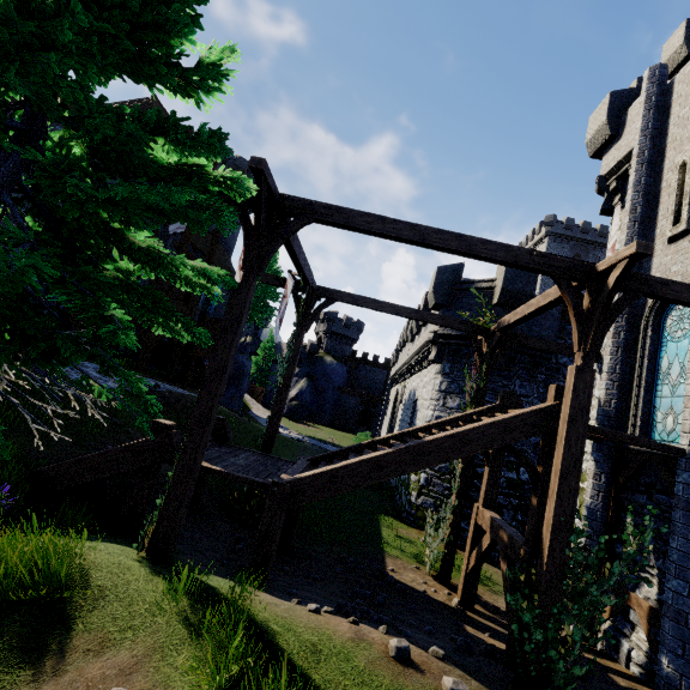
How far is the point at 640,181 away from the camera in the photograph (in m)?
11.2

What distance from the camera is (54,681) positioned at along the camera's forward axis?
13.4 ft

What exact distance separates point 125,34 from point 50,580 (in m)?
6.45

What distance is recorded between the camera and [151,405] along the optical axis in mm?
4084

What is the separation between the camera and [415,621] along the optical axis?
8.08m

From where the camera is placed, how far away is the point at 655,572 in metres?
8.25

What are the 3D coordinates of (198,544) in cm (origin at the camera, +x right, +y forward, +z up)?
(-319, 864, -434)

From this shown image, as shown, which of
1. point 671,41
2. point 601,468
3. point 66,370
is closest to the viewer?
point 601,468

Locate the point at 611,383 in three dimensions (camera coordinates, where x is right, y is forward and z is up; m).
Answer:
(7.37, 10.41, -1.06)

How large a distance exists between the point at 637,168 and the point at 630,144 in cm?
147

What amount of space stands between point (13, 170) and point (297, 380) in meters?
53.8

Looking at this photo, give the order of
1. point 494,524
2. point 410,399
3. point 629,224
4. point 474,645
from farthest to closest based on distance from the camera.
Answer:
point 410,399
point 629,224
point 494,524
point 474,645

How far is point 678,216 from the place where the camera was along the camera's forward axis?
9.71m

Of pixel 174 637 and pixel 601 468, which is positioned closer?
pixel 174 637

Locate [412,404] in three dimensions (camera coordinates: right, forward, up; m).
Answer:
(4.23, 23.81, -3.63)

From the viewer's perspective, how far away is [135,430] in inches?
503

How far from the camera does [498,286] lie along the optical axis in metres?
15.5

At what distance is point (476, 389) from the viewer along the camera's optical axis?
1208cm

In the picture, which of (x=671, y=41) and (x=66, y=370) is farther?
(x=671, y=41)

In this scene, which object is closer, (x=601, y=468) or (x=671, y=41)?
(x=601, y=468)

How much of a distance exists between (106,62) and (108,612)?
631 centimetres

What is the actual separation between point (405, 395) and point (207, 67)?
2634 cm

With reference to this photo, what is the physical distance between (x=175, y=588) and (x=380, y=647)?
288 cm
